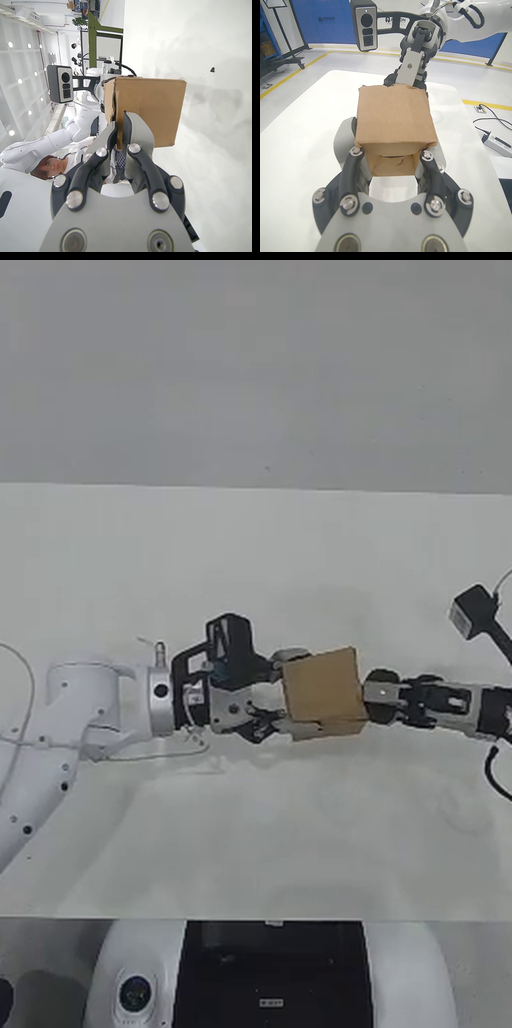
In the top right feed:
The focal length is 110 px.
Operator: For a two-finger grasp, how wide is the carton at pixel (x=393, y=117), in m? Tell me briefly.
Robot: The physical width of the carton at pixel (x=393, y=117) comes out to 0.07 m.
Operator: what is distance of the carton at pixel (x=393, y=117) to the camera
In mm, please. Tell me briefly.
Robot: From the lens, the carton at pixel (x=393, y=117) is about 104 mm away.
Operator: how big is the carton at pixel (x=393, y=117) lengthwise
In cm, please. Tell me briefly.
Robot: A ruler laid along the carton at pixel (x=393, y=117) would read about 10 cm.
